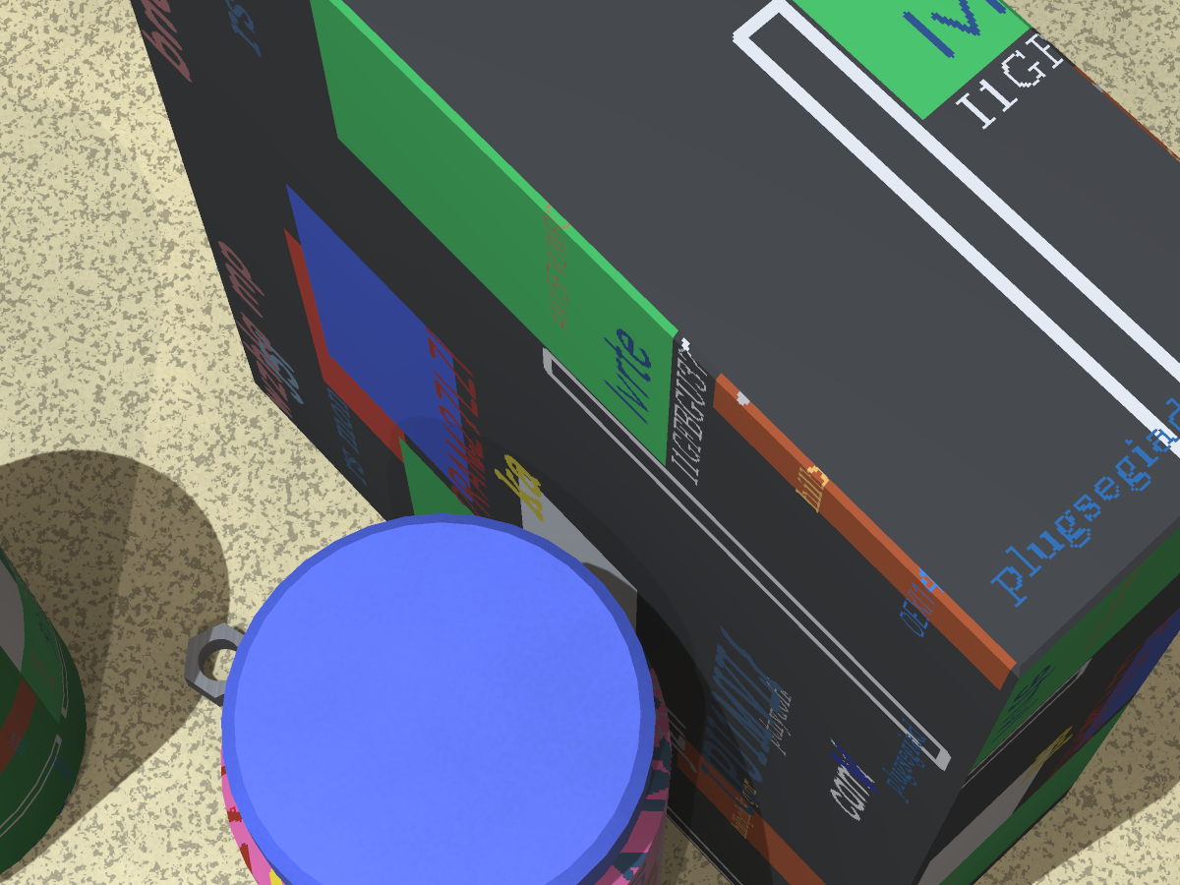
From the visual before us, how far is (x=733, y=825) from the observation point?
0.456 meters

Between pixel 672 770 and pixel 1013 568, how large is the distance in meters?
0.186

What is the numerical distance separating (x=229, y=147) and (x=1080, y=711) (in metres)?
0.151

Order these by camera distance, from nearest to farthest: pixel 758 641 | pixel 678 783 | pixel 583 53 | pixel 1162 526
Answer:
pixel 1162 526, pixel 583 53, pixel 758 641, pixel 678 783

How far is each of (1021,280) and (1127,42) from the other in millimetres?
276

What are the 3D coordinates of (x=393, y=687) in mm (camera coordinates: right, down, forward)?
(-26, 33, 356)

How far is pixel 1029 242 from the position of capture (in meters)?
0.300

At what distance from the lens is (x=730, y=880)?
49.3 centimetres

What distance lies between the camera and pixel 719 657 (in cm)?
38.2

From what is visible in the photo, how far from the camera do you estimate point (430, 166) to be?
1.073ft

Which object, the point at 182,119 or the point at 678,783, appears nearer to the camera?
the point at 182,119

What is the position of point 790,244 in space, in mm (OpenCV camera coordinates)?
(22, -22, 300)

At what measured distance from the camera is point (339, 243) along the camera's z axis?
392mm

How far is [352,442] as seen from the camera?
0.492 meters

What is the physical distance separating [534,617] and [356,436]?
0.434 ft

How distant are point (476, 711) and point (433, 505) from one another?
0.397 feet

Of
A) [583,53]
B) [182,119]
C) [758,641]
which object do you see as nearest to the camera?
[583,53]

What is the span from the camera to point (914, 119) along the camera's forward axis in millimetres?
306

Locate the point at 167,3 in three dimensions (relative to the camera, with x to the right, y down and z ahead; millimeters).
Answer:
(-59, -61, 375)

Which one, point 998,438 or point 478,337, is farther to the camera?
point 478,337

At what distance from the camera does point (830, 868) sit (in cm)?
41.9

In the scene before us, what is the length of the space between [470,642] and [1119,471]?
0.336ft

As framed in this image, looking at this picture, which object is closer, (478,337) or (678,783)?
(478,337)
